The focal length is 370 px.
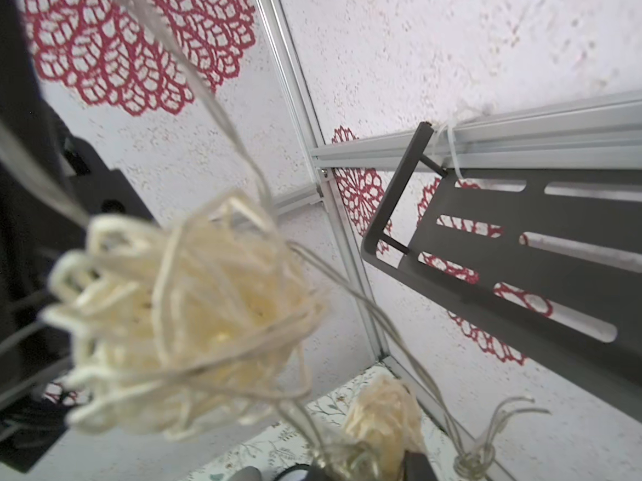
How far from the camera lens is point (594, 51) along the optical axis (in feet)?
0.633

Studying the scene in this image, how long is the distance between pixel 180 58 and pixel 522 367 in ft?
2.151

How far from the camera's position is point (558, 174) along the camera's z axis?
0.206 meters

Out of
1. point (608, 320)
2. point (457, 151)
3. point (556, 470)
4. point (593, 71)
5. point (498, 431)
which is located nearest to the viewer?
point (608, 320)

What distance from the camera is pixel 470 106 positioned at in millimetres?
304

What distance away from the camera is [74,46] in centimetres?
61.7

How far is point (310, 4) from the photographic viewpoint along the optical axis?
53.8cm

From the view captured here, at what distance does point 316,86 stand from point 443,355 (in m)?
0.460

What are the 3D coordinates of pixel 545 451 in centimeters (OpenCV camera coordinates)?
(25.5, 22.3, 37.1)

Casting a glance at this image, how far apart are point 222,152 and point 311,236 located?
0.217 m

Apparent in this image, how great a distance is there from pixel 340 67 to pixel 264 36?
23.3 centimetres

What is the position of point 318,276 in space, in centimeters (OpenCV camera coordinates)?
(0.1, 7.1, 77.3)

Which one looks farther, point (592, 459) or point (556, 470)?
point (556, 470)

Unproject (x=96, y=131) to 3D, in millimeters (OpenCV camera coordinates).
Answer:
(-343, -156, 640)

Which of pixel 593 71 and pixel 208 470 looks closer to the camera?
pixel 593 71

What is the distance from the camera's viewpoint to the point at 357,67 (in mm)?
468

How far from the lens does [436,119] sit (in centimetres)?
35.4

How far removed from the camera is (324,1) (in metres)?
0.493

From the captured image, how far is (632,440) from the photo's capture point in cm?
25.8

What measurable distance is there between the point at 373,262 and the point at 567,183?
146 mm

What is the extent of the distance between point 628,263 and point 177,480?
2.845 feet

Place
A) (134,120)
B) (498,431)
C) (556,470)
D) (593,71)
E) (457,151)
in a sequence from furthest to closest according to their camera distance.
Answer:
(134,120) → (498,431) → (556,470) → (457,151) → (593,71)

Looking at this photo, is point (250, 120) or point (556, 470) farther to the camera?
point (250, 120)
